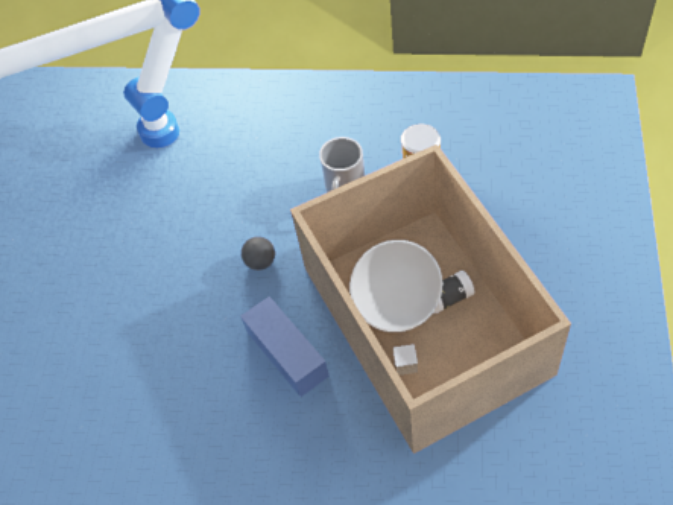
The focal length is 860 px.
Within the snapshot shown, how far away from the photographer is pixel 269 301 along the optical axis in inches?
54.49

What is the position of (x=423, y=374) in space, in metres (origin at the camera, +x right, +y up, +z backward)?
(0.136, -0.193, -1.342)

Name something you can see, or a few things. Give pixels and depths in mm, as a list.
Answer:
- ball (257, 253): 1440 mm
- cube (406, 359): 1323 mm
- bowl (397, 285): 1381 mm
- mug (341, 157): 1541 mm

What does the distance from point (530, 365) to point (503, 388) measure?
0.055m

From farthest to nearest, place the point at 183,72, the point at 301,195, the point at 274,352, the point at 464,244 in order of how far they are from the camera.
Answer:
the point at 183,72
the point at 301,195
the point at 464,244
the point at 274,352

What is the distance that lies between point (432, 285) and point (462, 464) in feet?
0.929

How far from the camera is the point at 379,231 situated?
147.7cm

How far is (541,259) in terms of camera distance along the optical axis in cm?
143.9

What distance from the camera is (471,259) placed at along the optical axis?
143.4cm

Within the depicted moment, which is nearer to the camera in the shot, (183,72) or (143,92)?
(143,92)

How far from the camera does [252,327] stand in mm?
1361

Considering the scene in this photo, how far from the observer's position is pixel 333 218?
1.386 m

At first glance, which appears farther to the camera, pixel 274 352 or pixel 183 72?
pixel 183 72

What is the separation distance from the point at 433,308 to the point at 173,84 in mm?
757

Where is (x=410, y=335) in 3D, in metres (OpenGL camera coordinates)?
(0.121, -0.134, -1.382)

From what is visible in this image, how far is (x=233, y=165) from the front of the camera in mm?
1617

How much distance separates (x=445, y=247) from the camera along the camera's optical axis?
57.82 inches

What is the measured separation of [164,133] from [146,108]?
0.235 feet
